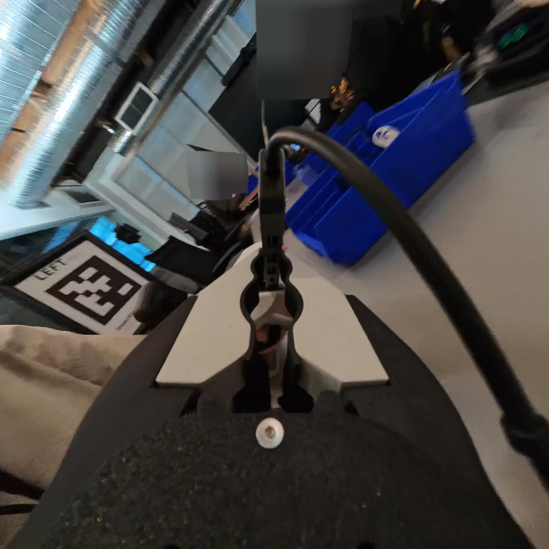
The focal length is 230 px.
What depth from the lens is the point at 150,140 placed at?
4.571 metres

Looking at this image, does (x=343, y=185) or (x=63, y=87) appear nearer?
(x=343, y=185)

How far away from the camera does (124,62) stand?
2.668 metres

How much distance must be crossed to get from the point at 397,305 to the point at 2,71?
3288 mm

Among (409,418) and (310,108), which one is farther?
(310,108)

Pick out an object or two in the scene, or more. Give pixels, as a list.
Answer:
- black usb cable (416,237)

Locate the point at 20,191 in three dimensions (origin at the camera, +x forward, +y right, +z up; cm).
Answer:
(279.8, -308.7, 100.9)

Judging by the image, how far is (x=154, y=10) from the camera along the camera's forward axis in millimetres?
2511

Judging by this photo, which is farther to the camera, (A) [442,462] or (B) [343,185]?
(B) [343,185]

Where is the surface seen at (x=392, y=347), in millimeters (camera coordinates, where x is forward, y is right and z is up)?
(73, 38, -23)

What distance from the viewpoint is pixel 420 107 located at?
15.29 inches

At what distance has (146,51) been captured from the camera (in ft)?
11.754

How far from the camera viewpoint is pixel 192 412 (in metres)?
0.060

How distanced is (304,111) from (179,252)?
10.281ft

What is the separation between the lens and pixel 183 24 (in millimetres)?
3621

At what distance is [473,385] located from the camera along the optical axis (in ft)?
0.577

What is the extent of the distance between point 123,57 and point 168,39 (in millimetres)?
1646

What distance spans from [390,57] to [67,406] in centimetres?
142.4
